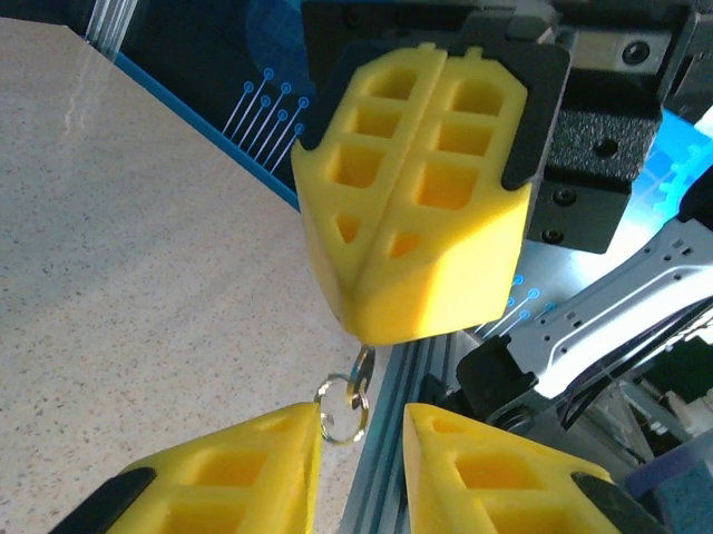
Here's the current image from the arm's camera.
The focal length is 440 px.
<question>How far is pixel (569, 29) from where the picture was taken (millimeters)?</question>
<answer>110</answer>
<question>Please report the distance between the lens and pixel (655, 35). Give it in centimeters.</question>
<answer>10.4</answer>
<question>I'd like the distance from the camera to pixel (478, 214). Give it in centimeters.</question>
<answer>7.7</answer>
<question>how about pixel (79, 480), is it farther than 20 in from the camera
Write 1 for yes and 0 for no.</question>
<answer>0</answer>
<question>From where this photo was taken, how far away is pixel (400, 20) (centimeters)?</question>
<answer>11.7</answer>
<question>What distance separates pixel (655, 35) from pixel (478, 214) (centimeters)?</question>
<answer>7.4</answer>
